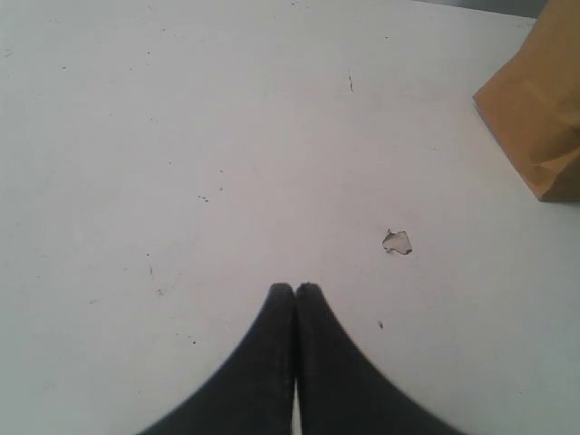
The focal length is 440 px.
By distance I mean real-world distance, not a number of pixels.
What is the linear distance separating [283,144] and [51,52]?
0.25 m

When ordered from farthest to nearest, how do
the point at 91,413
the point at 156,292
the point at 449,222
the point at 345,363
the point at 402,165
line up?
the point at 402,165 → the point at 449,222 → the point at 156,292 → the point at 91,413 → the point at 345,363

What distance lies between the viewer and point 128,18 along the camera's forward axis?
0.51 meters

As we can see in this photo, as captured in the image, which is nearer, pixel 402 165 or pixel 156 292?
pixel 156 292

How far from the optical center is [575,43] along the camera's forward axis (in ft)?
1.05

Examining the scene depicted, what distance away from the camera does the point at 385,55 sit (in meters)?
0.52

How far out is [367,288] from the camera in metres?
0.28

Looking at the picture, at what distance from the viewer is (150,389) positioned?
8.81 inches

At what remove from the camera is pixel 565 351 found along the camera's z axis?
27.1 centimetres

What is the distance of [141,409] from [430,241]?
0.21 metres

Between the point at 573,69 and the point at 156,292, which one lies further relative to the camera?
the point at 573,69

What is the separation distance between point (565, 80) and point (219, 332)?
0.985 ft

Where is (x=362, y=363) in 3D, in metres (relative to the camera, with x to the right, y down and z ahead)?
(0.013, 0.029, 0.079)

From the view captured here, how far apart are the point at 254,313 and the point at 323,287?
48mm

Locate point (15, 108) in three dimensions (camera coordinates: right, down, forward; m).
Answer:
(-0.221, -0.072, 0.366)

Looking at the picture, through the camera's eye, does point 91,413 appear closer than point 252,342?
No

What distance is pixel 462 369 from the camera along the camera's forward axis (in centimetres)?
25.3

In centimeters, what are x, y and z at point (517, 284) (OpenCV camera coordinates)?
(15.4, 5.9, 30.4)

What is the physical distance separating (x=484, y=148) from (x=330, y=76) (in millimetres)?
169

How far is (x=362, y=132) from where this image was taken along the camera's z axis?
1.330 ft

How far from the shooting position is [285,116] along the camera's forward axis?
1.339 ft

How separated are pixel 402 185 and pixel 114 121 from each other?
0.792ft

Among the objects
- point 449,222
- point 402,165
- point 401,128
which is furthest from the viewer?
point 401,128
